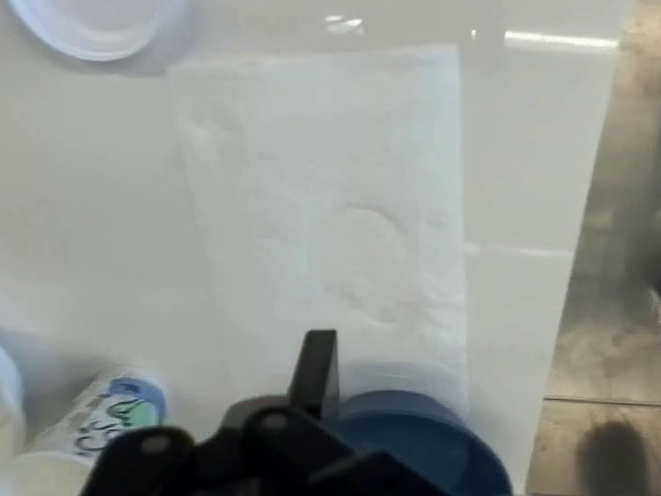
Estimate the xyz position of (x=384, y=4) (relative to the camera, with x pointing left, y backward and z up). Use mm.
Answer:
(-33, -401, 145)

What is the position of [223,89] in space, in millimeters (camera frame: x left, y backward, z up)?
(66, -431, 99)

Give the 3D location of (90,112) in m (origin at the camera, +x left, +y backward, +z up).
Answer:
(0.152, -0.448, 0.086)

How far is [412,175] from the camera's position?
1.444ft

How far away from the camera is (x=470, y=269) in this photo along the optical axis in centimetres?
46.3

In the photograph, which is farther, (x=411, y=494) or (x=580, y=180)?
(x=580, y=180)

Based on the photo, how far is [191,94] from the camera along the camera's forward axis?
0.43 meters

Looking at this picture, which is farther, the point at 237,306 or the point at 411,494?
the point at 237,306

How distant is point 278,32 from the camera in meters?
0.41

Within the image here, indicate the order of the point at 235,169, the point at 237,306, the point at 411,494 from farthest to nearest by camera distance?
the point at 237,306 > the point at 235,169 > the point at 411,494

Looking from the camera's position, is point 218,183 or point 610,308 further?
point 610,308

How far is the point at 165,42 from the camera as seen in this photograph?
1.392 ft

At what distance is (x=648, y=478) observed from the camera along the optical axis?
0.73 metres

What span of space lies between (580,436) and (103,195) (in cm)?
54.9

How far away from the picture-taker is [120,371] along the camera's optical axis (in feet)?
1.74

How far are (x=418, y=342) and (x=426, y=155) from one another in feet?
0.47

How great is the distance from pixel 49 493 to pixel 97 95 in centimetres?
26.3

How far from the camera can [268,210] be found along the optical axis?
461mm

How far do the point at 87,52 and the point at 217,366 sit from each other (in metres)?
0.24

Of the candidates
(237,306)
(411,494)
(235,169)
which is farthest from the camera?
(237,306)

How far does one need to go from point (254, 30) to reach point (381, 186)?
0.12 metres

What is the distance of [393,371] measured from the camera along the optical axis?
50.3cm

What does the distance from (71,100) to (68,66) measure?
22 millimetres
